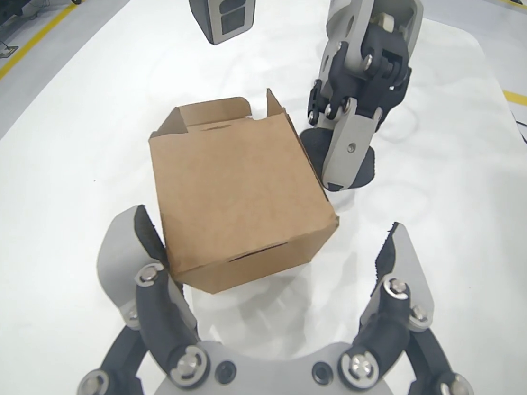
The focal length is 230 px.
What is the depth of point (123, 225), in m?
0.091
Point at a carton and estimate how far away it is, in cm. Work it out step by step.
Pixel: (233, 196)
Edge pixels: (159, 212), (309, 162)
Span in pixels = √((309 − 159)² + (212 − 162)²) = 158 px
Physical span ≈ 7.6 cm
Distance = focal length × physical span ÷ span in pixels = 230 × 7.6 ÷ 158 = 11.1 cm
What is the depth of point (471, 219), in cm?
21.3
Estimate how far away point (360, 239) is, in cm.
19.6
